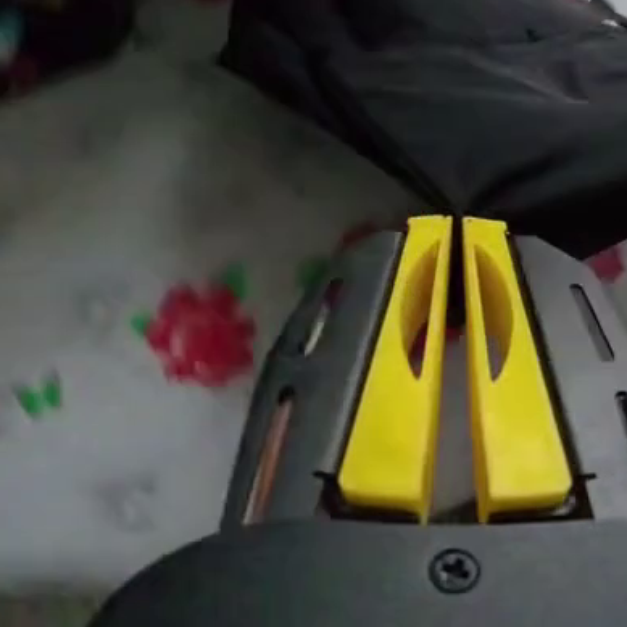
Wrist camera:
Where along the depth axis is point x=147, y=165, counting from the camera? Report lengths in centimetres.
45.5 cm

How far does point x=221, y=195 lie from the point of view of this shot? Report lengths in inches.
18.3 in

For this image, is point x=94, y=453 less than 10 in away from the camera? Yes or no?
No

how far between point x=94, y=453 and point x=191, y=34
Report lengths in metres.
0.464 m

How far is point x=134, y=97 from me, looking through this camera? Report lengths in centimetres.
46.6 cm

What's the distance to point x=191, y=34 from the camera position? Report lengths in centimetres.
49.4 cm

